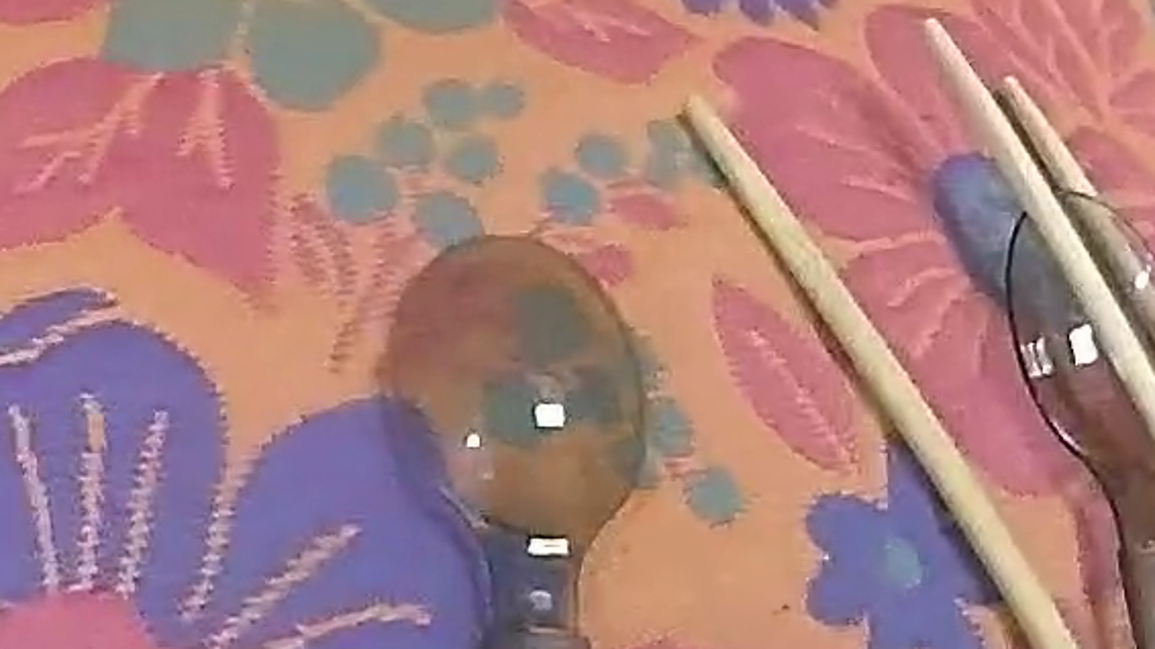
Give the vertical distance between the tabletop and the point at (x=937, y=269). about 0 mm
